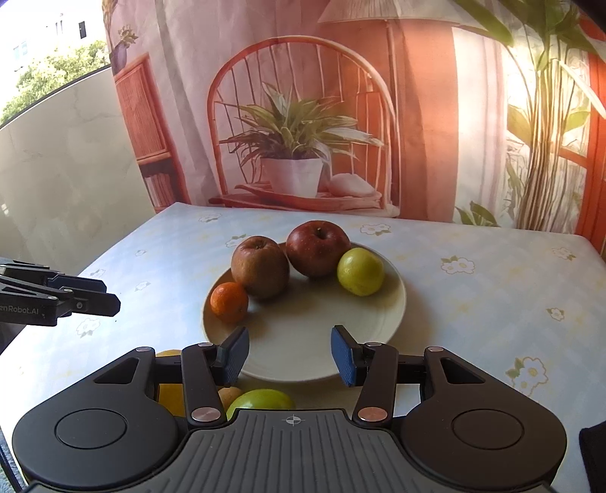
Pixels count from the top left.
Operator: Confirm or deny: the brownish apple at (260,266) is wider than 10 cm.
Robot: No.
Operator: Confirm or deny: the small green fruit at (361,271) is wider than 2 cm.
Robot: Yes.
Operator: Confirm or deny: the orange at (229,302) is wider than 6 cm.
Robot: No.
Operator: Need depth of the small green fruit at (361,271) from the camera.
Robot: Looks like 25.7 cm.
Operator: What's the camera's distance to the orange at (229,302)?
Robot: 25.8 cm or so.
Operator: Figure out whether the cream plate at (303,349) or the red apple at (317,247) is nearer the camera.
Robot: I'd say the cream plate.
